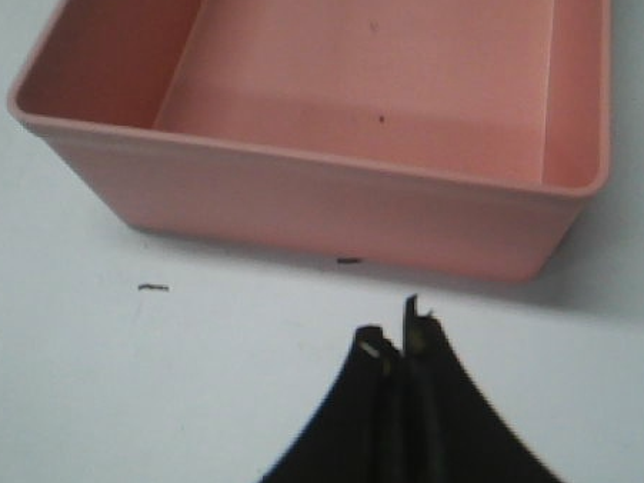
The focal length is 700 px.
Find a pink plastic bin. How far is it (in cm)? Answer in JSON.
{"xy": [363, 45], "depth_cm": 42.9}
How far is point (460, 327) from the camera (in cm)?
34.1
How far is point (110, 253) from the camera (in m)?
0.36
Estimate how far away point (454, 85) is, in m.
0.41
